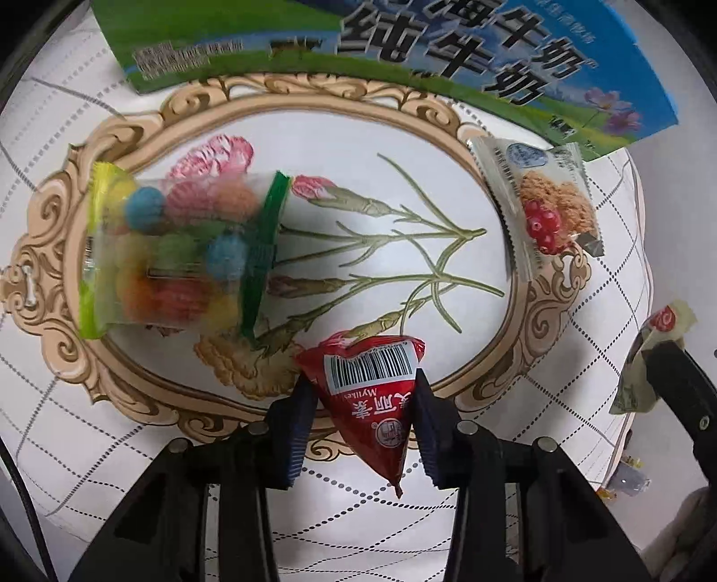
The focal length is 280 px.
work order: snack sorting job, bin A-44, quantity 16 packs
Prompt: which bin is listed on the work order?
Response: A-44

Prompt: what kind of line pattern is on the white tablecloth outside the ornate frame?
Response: it has dotted lines crossing each other in a diamond grid.

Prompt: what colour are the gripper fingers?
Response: black

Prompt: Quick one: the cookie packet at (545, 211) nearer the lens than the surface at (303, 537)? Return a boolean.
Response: True

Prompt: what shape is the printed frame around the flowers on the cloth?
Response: it's an oval with scrolly, curled edges.

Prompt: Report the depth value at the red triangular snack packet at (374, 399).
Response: 3.8 inches

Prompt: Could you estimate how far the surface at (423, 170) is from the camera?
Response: 4.7 inches

